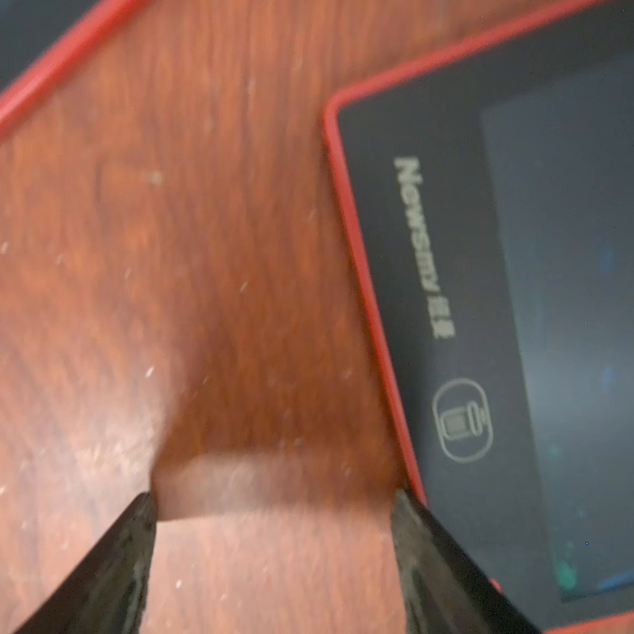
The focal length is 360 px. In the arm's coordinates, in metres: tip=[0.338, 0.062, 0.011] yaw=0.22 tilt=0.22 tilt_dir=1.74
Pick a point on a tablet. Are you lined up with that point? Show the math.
Tablet: pixel (609, 329)
Spot straight below the gripper: (281, 509)
Gap right in the picture ≈ 0.077 m
Gap up in the picture ≈ 0.049 m
Picture right, in the arm's axes = (cos(yaw), sin(yaw)) = (cos(0.22), sin(0.22)) = (0.976, 0.218)
Picture up, in the arm's axes = (-sin(yaw), cos(yaw)) = (-0.218, 0.976)
Move = gap right × picture right + gap up × picture up = 0.077 × (0.976, 0.218) + 0.049 × (-0.218, 0.976) = (0.064, 0.065) m
New position = tip + move = (0.338, 0.062) + (0.064, 0.065) = (0.402, 0.127) m
Length of the move = √(0.064² + 0.065²) = 0.091 m
Lined up (within 0.02 m)? 0.091 ≥ 0.02, so no
